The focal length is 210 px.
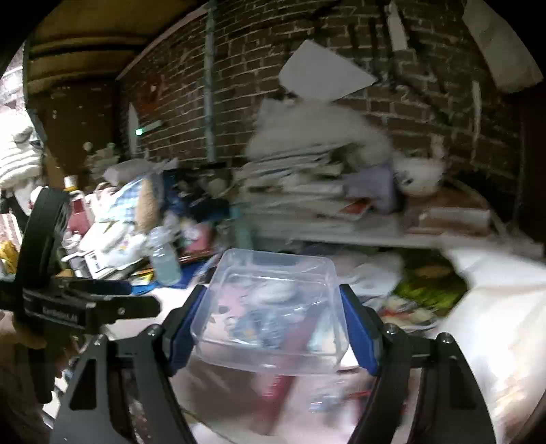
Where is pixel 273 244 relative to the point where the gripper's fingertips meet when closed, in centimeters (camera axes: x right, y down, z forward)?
(-0.1, -1.3, 24.7)

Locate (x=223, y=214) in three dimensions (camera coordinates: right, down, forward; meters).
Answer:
(-0.109, -0.037, 0.449)

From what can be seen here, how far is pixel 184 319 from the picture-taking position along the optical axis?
79mm

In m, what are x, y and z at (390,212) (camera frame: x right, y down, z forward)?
(0.227, -0.036, 0.358)

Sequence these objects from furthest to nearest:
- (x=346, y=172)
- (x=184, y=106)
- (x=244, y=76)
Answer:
(x=184, y=106), (x=244, y=76), (x=346, y=172)

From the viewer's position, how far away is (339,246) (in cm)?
36.6

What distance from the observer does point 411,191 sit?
0.303m

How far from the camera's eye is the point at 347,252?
1.203 ft

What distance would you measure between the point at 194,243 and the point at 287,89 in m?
0.573

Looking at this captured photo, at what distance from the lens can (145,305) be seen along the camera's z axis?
0.449 ft

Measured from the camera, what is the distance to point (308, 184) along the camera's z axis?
410 mm

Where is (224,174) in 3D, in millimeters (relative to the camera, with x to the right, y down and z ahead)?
(-162, -191, 668)

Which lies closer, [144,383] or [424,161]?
[144,383]

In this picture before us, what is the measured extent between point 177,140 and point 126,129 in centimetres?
69.9

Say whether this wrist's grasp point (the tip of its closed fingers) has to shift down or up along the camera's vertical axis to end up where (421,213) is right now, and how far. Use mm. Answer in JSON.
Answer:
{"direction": "up", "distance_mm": 65}

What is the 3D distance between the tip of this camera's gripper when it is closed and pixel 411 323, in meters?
0.244

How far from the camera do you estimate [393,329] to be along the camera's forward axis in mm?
69

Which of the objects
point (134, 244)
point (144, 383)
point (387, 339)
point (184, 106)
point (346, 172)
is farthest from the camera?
point (184, 106)

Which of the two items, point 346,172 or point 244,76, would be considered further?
point 244,76

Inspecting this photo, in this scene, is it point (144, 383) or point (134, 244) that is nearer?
point (144, 383)

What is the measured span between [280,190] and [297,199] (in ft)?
0.172

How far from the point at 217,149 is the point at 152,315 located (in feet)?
2.678

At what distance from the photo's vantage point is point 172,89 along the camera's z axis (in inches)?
32.36

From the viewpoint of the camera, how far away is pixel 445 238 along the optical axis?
21.7cm

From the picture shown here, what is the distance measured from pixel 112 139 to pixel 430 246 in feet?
6.521

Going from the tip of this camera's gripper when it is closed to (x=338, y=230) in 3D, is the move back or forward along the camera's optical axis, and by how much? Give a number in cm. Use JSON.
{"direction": "forward", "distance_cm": 20.6}

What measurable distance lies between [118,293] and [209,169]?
526 millimetres
